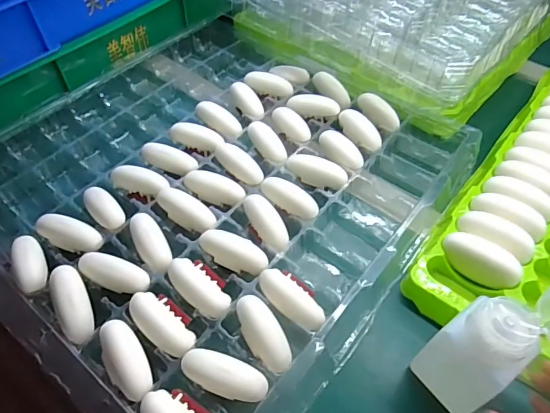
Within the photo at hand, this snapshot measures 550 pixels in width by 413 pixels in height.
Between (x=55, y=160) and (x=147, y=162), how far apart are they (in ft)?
0.35

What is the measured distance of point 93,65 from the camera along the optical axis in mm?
559

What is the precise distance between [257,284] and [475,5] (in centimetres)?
41.4

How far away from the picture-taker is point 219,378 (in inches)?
12.38

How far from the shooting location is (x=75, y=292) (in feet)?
1.15

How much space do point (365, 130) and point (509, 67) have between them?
0.27 metres

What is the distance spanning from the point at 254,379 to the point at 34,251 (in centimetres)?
23.5

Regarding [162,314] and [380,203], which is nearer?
[162,314]

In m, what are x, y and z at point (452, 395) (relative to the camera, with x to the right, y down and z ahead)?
(0.133, 0.141, 0.309)

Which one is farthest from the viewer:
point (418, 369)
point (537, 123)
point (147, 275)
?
point (537, 123)

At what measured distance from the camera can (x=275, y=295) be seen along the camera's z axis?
1.164ft

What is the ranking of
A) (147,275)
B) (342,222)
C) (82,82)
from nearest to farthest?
(147,275) → (342,222) → (82,82)

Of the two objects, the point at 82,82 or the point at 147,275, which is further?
the point at 82,82

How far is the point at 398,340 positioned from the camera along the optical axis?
0.37 m

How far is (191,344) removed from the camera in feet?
1.10

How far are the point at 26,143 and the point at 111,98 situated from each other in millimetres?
124

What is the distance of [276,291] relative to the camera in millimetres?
356

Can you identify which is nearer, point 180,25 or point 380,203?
point 380,203

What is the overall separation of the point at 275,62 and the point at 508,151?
324mm

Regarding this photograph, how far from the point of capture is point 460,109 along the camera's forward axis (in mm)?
510

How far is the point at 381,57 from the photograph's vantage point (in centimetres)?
43.5

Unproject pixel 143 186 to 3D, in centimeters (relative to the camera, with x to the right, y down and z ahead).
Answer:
(-14.1, -2.1, 44.3)

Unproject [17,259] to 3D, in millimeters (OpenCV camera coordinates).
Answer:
(-229, 47, 367)
